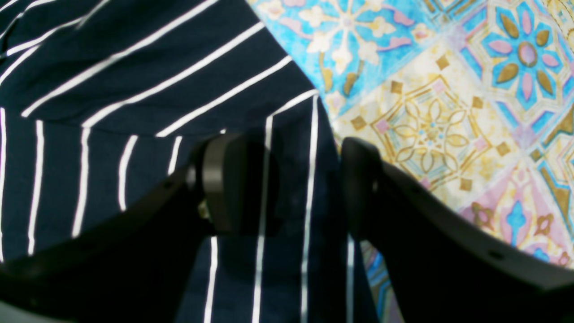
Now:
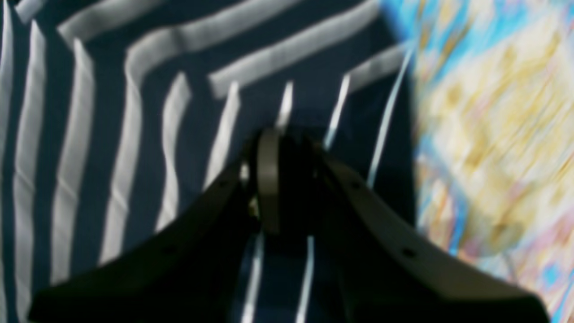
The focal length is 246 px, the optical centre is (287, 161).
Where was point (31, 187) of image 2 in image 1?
out of view
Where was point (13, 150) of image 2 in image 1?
out of view
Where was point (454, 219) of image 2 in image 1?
hidden
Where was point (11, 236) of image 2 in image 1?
out of view
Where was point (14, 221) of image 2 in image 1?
out of view
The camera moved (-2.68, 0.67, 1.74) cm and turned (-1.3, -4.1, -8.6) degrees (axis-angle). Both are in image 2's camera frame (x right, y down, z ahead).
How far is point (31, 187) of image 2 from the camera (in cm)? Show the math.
In image 1: out of view, so can't triangulate
Depth by eye ≈ 13.4 cm
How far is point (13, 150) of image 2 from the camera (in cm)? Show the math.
In image 1: out of view, so can't triangulate
Depth by eye ≈ 13.3 cm
